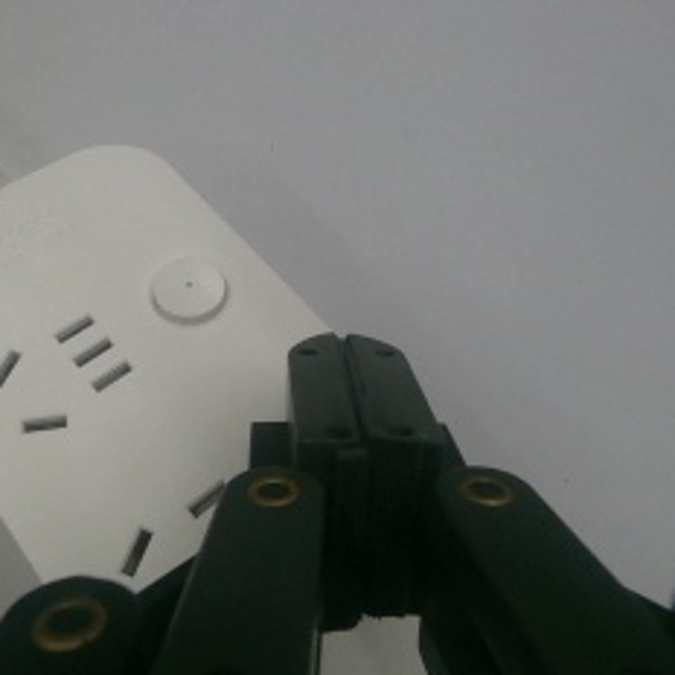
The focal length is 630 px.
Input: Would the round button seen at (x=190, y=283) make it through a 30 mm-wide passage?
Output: Yes.
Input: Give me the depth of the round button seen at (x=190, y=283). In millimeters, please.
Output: Approx. 123 mm.
